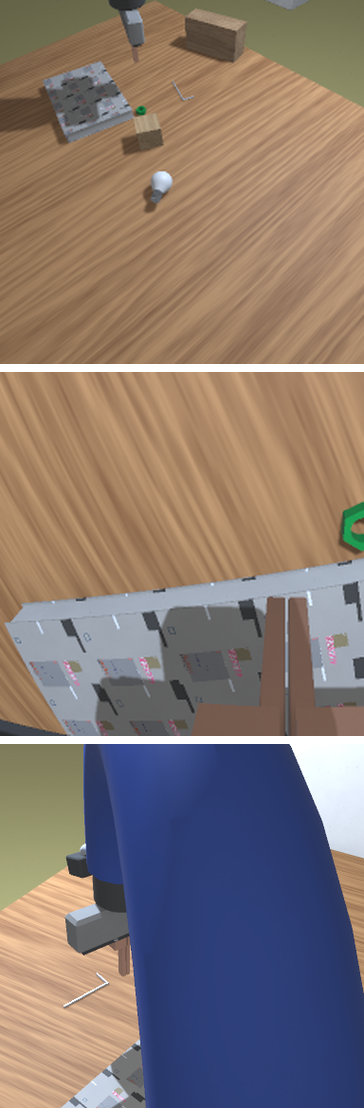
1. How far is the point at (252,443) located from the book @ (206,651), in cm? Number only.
10.8
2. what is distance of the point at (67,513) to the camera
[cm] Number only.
24.1
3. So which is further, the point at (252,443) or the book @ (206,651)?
book @ (206,651)
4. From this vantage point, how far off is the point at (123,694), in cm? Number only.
26.1
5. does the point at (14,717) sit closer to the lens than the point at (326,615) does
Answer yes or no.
No.
